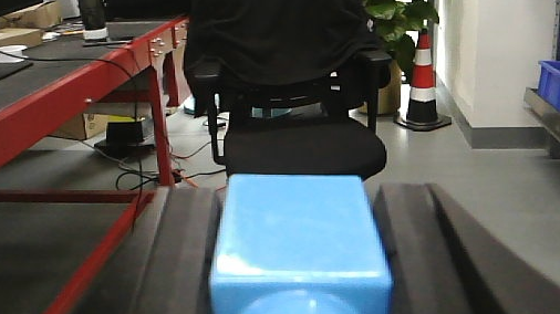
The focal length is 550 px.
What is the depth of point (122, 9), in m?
2.293
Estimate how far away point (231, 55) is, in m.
1.866
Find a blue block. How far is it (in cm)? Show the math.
Pixel: (301, 280)
Opposite edges: (213, 267), (387, 267)
Size in the image = 387 - 213 = 174 px
True size ≈ 2.6 cm
Depth = focal length × true size / size in the image = 550 × 2.6 / 174 = 8.2 cm
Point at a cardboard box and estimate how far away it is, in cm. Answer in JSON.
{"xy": [11, 34], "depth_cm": 181.4}
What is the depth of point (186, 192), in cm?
10.2
